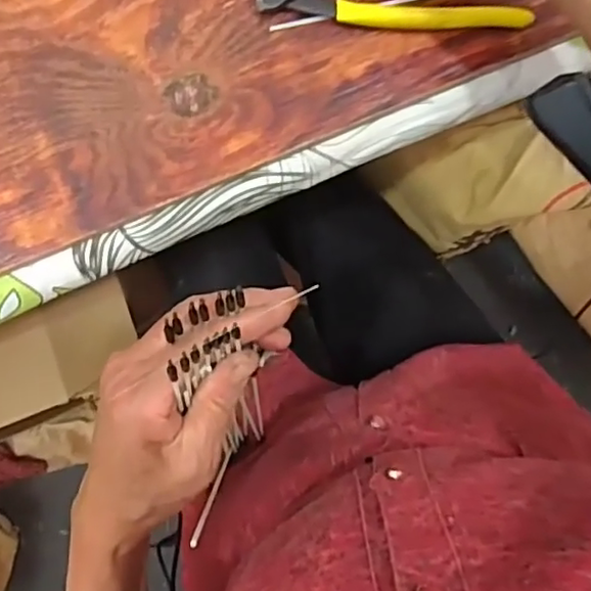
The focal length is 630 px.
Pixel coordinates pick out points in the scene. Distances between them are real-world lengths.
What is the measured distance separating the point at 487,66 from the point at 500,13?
0.031 meters

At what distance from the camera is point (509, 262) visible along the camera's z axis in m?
1.176

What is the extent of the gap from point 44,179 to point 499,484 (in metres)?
0.306

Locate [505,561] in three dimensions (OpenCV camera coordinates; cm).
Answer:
(7.7, 9.8, 25.5)

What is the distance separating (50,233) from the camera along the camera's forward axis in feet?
1.241

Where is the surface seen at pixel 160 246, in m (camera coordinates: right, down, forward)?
(-0.093, -0.034, 0.413)

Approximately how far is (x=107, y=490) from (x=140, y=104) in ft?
0.745

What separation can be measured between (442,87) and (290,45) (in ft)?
0.320

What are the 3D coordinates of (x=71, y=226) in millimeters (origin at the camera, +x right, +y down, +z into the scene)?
(-142, -44, 379)

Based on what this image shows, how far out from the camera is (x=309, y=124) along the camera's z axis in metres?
0.387

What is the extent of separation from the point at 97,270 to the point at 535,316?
0.972m

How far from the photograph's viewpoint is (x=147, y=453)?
0.303m

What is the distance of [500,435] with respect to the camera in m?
0.451

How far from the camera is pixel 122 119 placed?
0.381m

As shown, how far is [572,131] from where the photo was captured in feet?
1.123

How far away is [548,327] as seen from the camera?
1195mm

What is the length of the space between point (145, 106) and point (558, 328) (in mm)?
995

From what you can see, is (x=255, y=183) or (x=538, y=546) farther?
(x=255, y=183)

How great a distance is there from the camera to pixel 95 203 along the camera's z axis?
38.0 centimetres

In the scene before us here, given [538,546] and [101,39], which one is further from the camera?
[101,39]
